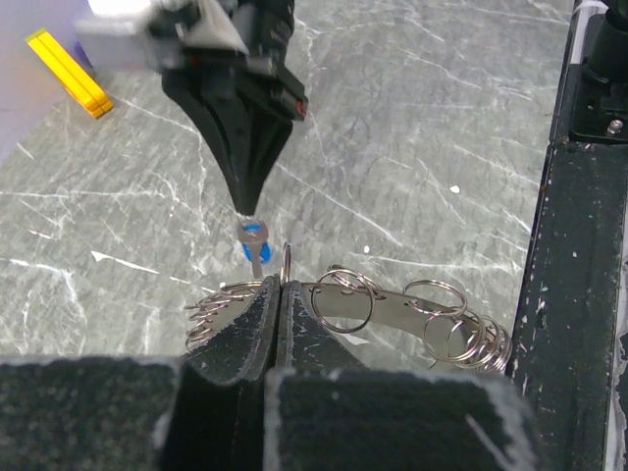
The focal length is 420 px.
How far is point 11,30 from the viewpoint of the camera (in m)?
0.593

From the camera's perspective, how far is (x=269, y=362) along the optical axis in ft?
0.268

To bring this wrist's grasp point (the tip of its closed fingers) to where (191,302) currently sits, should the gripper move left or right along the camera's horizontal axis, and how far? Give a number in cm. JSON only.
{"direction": "left", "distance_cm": 10.8}

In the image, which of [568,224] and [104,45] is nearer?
[104,45]

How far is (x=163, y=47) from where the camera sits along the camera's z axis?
206 mm

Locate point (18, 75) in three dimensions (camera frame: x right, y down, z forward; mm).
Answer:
(-441, -239, 614)

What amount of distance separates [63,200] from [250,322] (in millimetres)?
532

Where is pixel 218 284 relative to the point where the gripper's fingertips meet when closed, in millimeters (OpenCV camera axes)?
(-83, 29, 263)

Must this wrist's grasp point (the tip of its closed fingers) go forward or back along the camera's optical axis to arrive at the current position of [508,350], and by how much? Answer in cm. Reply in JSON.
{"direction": "forward", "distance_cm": 17.0}

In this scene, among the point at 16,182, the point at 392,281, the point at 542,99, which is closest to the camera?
the point at 392,281

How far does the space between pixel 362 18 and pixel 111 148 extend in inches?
15.80

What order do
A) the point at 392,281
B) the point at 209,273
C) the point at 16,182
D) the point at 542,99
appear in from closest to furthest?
the point at 392,281 → the point at 209,273 → the point at 542,99 → the point at 16,182

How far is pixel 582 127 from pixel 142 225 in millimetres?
468

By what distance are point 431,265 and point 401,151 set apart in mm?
142

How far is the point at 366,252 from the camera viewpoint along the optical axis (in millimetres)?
398

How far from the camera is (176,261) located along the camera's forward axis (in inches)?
17.27

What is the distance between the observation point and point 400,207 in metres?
0.418

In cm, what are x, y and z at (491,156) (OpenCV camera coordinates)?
(17.8, -7.9, 43.0)

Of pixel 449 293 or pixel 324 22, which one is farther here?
pixel 324 22

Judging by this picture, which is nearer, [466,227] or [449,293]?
[449,293]

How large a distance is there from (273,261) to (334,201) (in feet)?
0.293

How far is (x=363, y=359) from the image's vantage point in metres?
0.344

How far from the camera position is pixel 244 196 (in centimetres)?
32.4

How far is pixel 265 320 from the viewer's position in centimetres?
10.2

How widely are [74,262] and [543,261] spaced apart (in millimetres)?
475

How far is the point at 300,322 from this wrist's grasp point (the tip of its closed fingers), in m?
0.048

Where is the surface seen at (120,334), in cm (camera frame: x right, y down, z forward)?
(-18.8, 9.6, 40.3)
